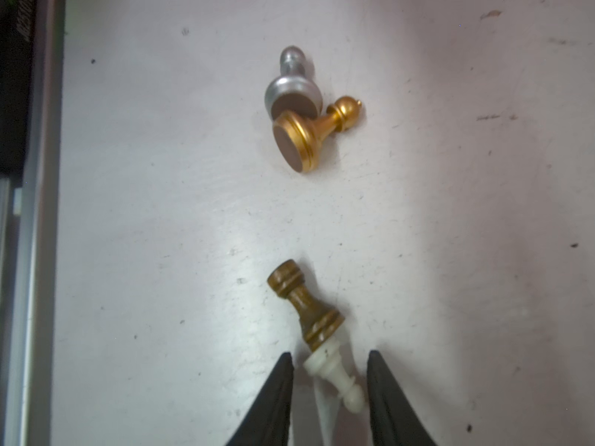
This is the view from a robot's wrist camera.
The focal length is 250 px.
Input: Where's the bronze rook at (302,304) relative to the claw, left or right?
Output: left
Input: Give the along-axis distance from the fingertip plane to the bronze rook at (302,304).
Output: roughly 9mm
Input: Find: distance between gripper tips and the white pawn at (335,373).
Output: roughly 6mm
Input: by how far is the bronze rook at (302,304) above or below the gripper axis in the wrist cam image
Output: up 20mm
